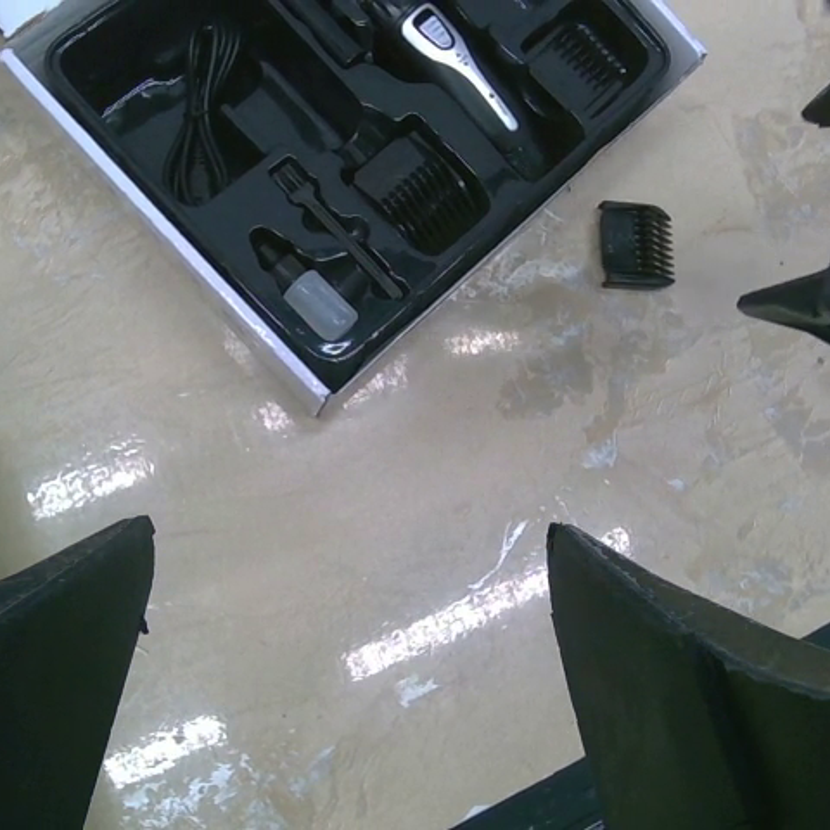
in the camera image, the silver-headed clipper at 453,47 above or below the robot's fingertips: above
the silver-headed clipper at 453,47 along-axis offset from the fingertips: 279 mm
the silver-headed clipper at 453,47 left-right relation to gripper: right
